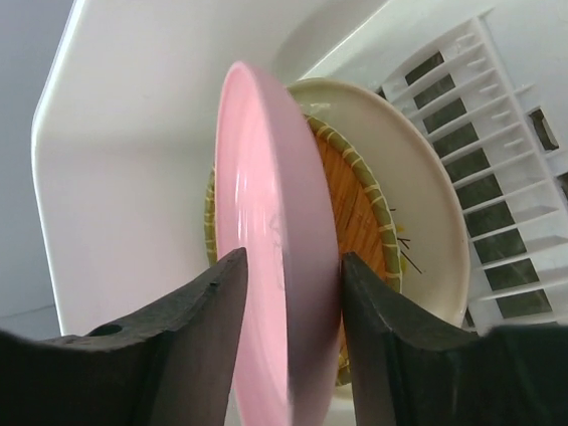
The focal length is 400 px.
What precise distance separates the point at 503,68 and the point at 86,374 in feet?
0.676

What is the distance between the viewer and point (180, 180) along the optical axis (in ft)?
1.058

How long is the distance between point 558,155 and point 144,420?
0.190 m

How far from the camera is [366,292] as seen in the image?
9.8 centimetres

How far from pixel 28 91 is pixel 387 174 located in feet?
0.868

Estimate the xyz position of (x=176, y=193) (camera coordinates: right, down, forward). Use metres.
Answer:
(-0.086, -0.016, 0.320)

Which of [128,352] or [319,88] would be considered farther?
[319,88]

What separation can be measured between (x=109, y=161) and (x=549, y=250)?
0.285 m

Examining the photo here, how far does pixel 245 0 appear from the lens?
0.660ft

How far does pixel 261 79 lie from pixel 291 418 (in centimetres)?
11.6

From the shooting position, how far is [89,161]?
0.291 m

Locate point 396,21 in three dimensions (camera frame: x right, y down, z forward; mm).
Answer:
(64, -109, 220)

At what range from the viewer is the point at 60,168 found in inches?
11.15

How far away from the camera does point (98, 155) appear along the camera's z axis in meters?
0.292

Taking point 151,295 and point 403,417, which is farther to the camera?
point 151,295

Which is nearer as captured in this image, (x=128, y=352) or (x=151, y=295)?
(x=128, y=352)

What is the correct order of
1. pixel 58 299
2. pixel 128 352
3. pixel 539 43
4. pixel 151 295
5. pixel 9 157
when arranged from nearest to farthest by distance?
pixel 128 352 < pixel 539 43 < pixel 58 299 < pixel 151 295 < pixel 9 157

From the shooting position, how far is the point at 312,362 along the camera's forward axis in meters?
0.122

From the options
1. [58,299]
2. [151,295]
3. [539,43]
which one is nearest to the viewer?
[539,43]

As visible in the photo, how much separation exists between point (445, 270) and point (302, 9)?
0.527 ft

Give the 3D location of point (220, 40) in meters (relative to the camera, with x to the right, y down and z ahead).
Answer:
(-0.036, -0.098, 0.225)

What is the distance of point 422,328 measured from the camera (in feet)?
0.246

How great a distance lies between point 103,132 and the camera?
283 millimetres
